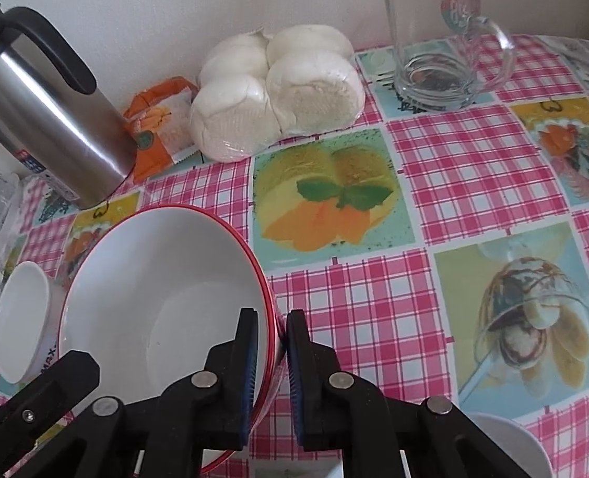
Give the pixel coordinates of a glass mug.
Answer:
(438, 44)

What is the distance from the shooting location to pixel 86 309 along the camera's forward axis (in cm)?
13.2

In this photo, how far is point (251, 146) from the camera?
26.8 cm

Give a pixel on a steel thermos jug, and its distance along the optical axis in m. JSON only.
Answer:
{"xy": [47, 111], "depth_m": 0.228}

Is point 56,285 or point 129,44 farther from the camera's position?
point 129,44

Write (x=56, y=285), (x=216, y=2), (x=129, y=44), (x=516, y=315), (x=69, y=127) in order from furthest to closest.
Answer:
(x=129, y=44), (x=216, y=2), (x=69, y=127), (x=56, y=285), (x=516, y=315)

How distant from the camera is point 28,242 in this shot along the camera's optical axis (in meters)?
0.348

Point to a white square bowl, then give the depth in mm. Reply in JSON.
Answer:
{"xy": [18, 325], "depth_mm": 214}

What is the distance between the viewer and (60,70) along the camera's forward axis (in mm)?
193

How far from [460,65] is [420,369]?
0.772 ft

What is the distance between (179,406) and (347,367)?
132 millimetres

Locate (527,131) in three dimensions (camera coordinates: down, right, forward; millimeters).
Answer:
(-90, 203, 211)

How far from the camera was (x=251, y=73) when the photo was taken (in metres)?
0.233

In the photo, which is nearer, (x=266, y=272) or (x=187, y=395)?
(x=187, y=395)

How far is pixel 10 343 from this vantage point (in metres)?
0.205

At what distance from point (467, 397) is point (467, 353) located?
1.04 inches

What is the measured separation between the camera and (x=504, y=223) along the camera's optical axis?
18.6cm

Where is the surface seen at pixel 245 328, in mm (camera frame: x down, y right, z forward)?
(29, -15, 98)

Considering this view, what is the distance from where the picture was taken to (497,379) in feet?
0.479

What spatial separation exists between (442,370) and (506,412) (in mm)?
51
